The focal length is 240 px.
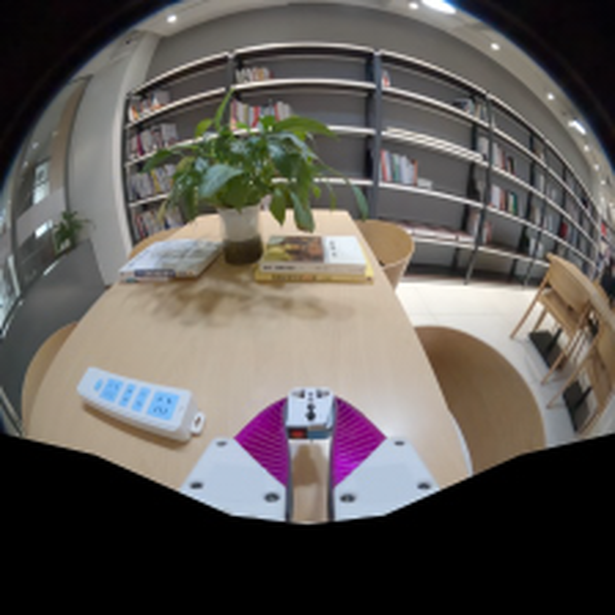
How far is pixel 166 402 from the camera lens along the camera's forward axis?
0.205m

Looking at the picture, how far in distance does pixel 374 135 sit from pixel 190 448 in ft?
6.226

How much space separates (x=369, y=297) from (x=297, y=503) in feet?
1.139

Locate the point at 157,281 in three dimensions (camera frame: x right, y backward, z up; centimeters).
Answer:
(-34.7, -47.6, 5.9)

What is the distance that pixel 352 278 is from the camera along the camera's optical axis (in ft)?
1.505

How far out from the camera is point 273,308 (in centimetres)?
39.4

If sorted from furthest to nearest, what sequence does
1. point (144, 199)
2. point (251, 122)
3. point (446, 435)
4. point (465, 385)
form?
point (144, 199) > point (251, 122) > point (465, 385) > point (446, 435)

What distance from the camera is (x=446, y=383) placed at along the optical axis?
39.5 centimetres

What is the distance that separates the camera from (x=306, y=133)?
1.321ft

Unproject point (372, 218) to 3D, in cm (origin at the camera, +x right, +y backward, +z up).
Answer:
(49.6, -173.2, 68.5)

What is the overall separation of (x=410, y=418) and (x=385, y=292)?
26.0 cm

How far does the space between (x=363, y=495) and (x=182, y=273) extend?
0.508 m

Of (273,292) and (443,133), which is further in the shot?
(443,133)

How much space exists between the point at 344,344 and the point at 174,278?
0.402 meters

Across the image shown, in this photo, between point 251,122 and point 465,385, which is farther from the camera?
point 251,122

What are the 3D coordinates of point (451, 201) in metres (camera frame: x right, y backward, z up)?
(1.387, -1.849, 1.013)

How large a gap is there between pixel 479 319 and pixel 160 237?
6.992 ft

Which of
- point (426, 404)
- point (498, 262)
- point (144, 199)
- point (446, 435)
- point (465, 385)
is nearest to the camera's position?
point (446, 435)

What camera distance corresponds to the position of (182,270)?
18.01 inches

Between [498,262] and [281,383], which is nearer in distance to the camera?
[281,383]

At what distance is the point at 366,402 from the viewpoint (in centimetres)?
25.4

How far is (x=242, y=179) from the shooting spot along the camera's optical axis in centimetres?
35.3

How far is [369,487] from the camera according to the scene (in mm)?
67
